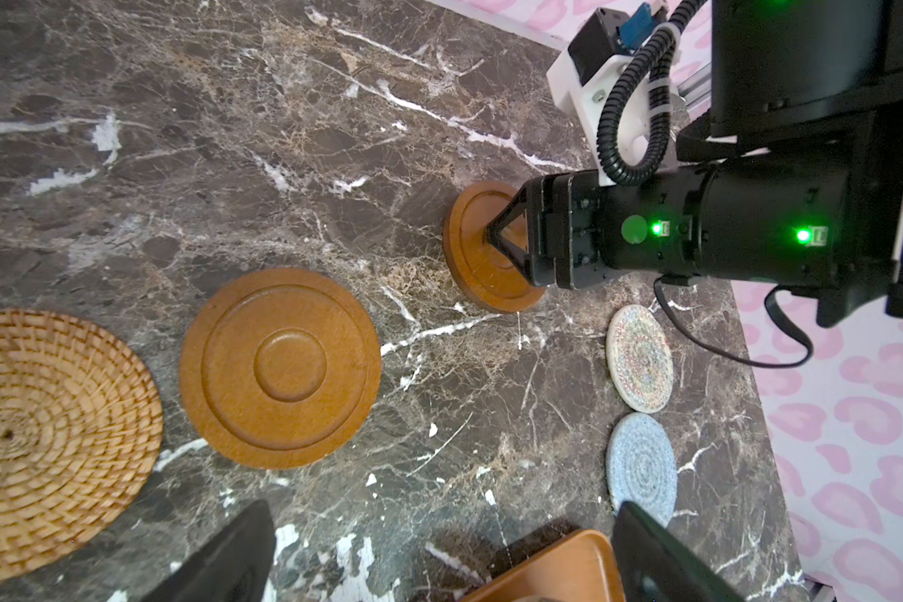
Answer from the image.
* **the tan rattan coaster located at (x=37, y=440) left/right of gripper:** Left.
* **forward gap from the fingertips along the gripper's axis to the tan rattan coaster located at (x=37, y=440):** 61 mm.
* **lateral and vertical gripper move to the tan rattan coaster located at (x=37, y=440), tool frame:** 180 mm left, 30 mm down.
